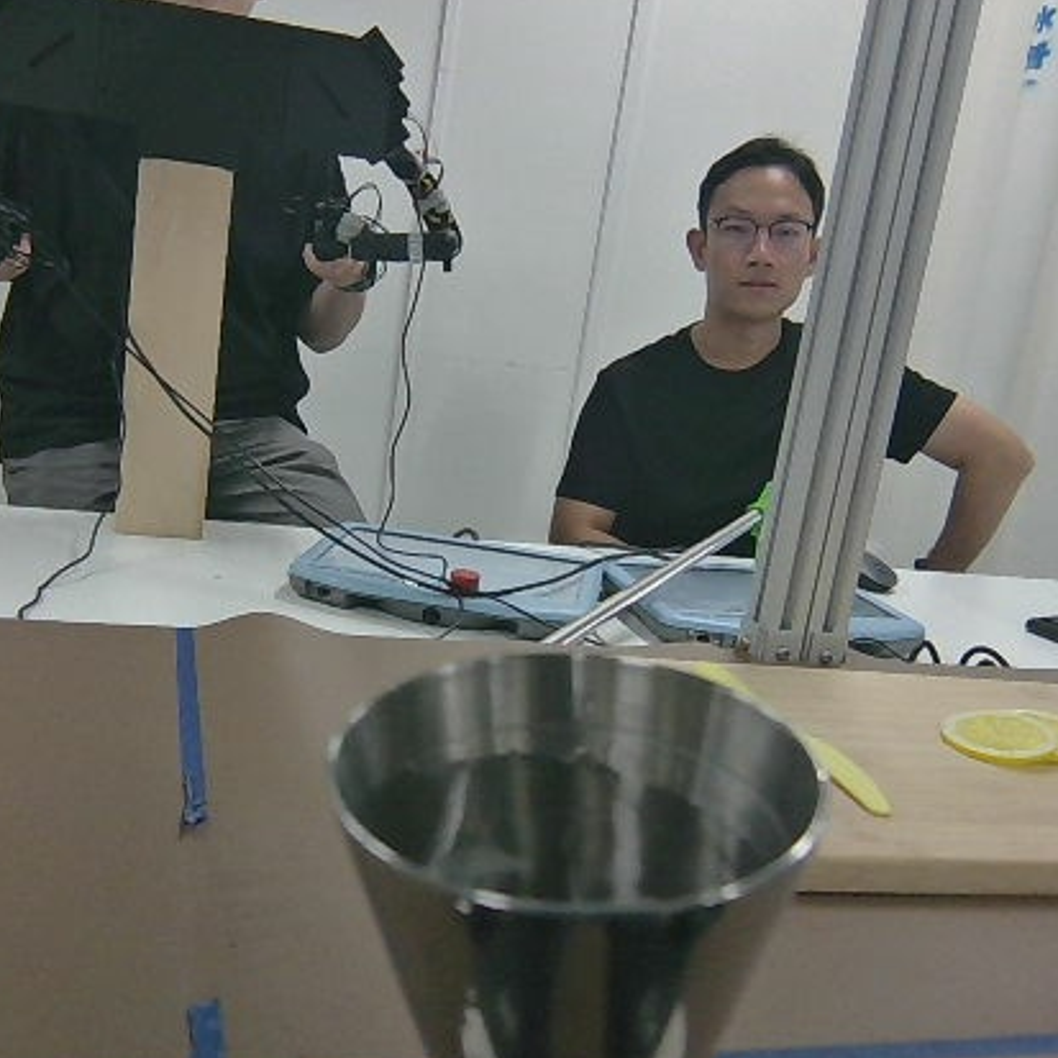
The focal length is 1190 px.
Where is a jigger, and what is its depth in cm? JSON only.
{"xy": [585, 831], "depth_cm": 14.4}
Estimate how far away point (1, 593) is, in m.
1.047
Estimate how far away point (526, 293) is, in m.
2.674
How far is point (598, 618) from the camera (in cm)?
108.1
